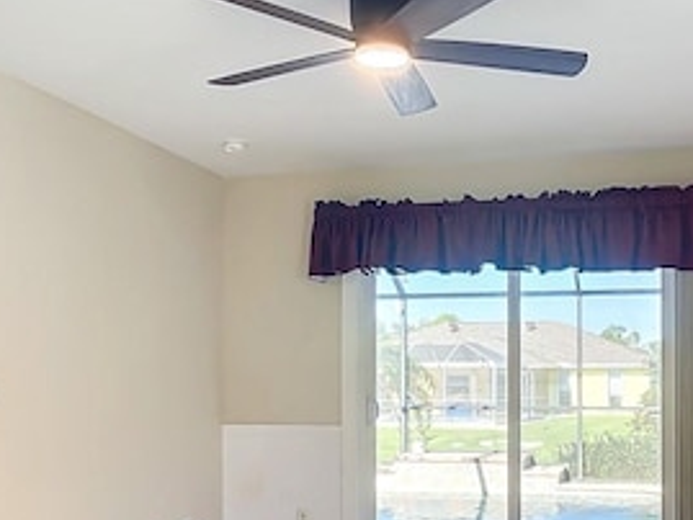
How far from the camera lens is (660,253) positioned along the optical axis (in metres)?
4.30

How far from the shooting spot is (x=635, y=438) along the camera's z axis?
14.6ft

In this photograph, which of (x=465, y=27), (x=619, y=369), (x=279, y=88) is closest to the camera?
(x=465, y=27)

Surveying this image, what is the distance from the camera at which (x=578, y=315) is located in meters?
4.64

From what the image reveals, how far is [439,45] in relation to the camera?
2.65 metres

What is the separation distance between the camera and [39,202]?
156 inches

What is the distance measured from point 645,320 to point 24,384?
306cm

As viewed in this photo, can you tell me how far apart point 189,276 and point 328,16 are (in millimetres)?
2272

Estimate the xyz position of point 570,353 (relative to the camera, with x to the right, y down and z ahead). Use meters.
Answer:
(1.26, 0.52, 4.63)

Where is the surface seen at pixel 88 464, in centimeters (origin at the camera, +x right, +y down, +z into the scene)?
(-117, 96, 408)

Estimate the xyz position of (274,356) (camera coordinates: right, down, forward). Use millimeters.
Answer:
(-407, 584, 5145)

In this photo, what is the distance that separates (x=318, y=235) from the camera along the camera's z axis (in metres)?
5.01

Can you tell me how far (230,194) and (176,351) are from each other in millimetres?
1077

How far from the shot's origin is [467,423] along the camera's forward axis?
4.78m

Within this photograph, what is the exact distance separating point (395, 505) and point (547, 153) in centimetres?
219

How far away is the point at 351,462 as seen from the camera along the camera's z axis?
488 cm

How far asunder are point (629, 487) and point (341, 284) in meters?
2.01

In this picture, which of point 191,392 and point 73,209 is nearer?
point 73,209

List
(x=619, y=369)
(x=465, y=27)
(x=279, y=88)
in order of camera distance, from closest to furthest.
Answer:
(x=465, y=27) < (x=279, y=88) < (x=619, y=369)

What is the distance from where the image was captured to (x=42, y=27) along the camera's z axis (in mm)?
3302

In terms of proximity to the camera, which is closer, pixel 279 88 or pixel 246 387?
pixel 279 88

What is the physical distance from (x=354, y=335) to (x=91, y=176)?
1614 millimetres
